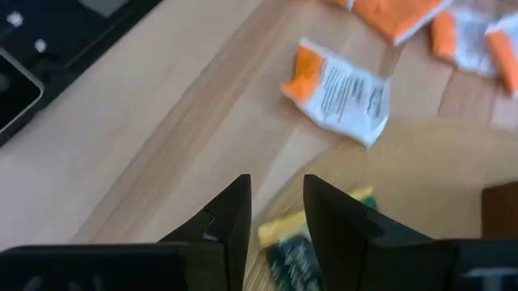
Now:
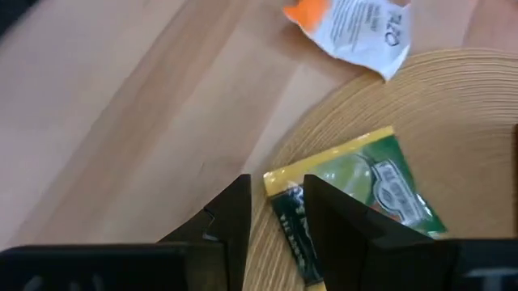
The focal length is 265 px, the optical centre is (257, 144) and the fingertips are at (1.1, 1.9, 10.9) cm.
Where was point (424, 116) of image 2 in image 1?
[401, 178]
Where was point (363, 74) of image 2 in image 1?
[348, 140]
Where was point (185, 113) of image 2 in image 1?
[196, 168]
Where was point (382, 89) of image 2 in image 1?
[364, 153]
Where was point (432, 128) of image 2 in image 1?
[408, 189]
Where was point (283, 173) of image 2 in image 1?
[276, 227]
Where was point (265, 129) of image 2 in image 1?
[262, 185]
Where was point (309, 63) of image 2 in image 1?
[302, 129]
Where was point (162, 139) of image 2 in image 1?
[176, 191]
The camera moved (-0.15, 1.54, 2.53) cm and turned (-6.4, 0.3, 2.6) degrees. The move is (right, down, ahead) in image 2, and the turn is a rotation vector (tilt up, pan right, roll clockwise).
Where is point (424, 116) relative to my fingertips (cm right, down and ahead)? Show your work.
Match in image 1: (401, 178)
Lens distortion: small
Corrected for the turn = (401, 178) rotated by (6.4, -0.3, -2.6) degrees = (399, 142)
Disparity in y = 142 - 116 = 26 px
Pixels from centre = 142 - 144 = -2 px
Depth = (focal length * move down - pixels from centre * move ahead) / disparity = (265 * 1.54 - (-2) * 2.53) / 26 = (408.1 - (-5.06)) / 26 = 413.16 / 26 = 15.9 cm
Right of the camera = (x - centre x) * depth / focal length = (424 - 257) * 15.9 / 265 = 10.0 cm
Down from the camera = (y - centre y) * depth / focal length = (116 - 144) * 15.9 / 265 = -1.7 cm
From the fingertips = (right, down, depth) - fingertips = (10.0, -1.7, 15.9) - (1.1, 1.9, 10.9) = (8.9, -3.6, 5.0) cm
Would the fingertips close on that exact spot? no
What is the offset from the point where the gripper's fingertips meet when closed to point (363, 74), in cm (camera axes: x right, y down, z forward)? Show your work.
Match in image 1: (348, 140)
Lens distortion: small
Corrected for the turn = (348, 140) rotated by (6.4, -0.3, -2.6) degrees = (346, 106)
Disparity in y = 106 - 74 = 32 px
Pixels from centre = 106 - 144 = -38 px
Depth = (focal length * move down - pixels from centre * move ahead) / disparity = (265 * 1.54 - (-38) * 2.53) / 32 = (408.1 - (-96.14)) / 32 = 504.24 / 32 = 15.8 cm
Right of the camera = (x - centre x) * depth / focal length = (363 - 257) * 15.8 / 265 = 6.3 cm
Down from the camera = (y - centre y) * depth / focal length = (74 - 144) * 15.8 / 265 = -4.2 cm
From the fingertips = (right, down, depth) - fingertips = (6.3, -4.2, 15.8) - (1.1, 1.9, 10.9) = (5.2, -6.1, 4.9) cm
Would the fingertips close on that exact spot? no
